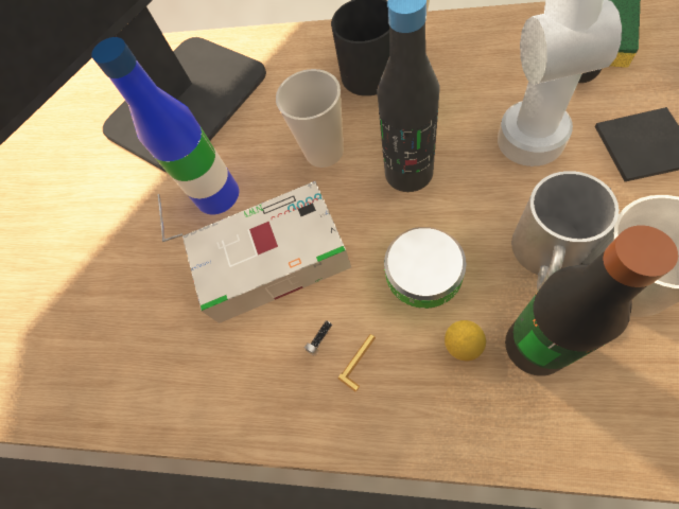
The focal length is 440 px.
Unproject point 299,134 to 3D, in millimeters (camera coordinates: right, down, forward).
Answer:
(-46, -139, 507)

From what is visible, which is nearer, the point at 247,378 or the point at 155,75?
the point at 247,378

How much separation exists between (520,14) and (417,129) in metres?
0.347

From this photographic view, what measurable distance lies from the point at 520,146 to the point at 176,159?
38.1 cm

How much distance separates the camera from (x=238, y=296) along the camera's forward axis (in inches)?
18.24

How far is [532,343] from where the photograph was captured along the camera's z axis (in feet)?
1.205

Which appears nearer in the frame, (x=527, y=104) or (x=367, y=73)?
(x=527, y=104)

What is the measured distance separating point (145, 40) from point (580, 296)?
578mm

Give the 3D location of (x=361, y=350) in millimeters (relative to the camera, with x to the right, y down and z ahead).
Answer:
(23, 101, 461)

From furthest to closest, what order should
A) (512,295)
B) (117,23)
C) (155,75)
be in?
(155,75)
(117,23)
(512,295)

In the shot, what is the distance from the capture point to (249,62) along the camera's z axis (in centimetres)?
65.9

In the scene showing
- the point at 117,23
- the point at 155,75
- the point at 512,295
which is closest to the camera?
the point at 512,295

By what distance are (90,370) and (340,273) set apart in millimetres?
307

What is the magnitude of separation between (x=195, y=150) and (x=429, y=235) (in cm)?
26.5

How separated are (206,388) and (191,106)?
402 mm

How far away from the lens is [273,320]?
1.629ft

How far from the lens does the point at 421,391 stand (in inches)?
17.40

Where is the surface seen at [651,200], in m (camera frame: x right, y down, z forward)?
(0.288, -0.049, 0.406)

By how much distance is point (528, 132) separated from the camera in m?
0.499

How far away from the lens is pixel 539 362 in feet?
1.268

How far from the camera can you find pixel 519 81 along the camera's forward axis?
0.583 metres

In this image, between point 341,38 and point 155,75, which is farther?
point 155,75

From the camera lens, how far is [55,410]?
0.491 meters
